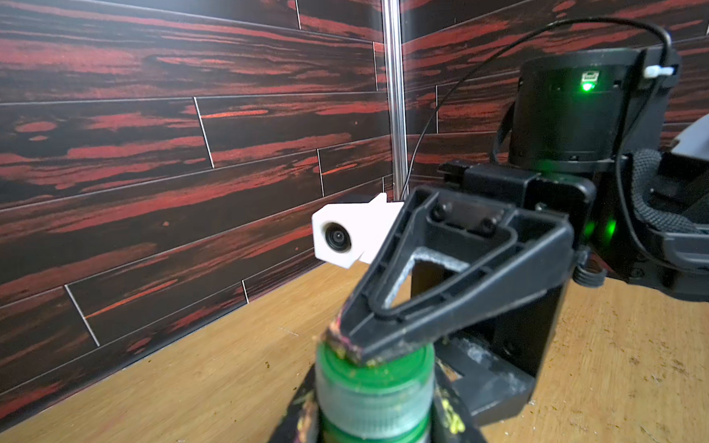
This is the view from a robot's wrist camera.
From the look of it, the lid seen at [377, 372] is 70 millimetres from the camera.
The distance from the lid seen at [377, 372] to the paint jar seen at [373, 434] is 13 millimetres.
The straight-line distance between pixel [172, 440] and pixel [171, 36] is 509 millimetres.
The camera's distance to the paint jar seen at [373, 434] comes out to 66 millimetres.
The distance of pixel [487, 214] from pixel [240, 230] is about 527 millimetres.
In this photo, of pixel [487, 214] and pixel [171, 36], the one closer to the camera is pixel [487, 214].
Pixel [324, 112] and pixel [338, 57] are 122 millimetres apart.
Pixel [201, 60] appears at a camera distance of 448 millimetres.
